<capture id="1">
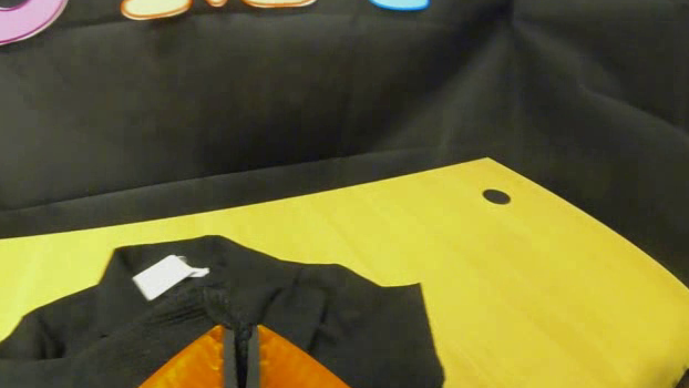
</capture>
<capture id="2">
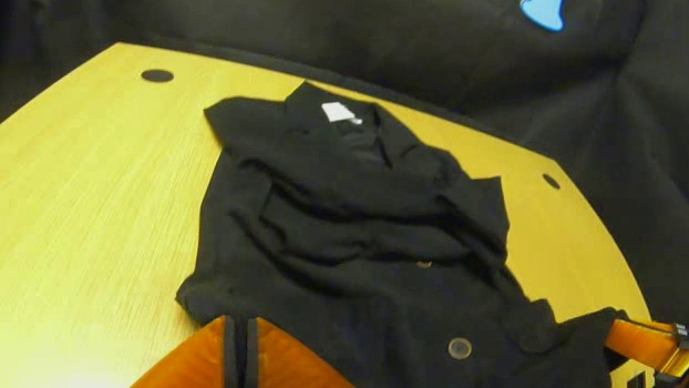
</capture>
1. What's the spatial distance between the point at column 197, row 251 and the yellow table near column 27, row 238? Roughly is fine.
138 millimetres
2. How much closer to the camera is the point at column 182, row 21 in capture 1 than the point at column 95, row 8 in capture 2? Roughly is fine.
110 millimetres
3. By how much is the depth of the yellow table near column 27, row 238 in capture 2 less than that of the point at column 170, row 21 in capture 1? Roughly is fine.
259 millimetres
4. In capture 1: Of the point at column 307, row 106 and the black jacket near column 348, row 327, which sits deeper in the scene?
the point at column 307, row 106
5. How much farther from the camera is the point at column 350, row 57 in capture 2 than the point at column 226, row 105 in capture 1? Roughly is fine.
197 millimetres
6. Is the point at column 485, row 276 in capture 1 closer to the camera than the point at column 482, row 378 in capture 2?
no
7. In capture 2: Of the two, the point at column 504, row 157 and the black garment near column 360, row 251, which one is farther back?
the point at column 504, row 157
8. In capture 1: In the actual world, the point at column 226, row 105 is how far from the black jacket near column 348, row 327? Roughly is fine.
459 millimetres
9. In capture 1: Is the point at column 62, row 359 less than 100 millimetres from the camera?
no
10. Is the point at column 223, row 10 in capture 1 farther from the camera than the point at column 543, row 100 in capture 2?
no
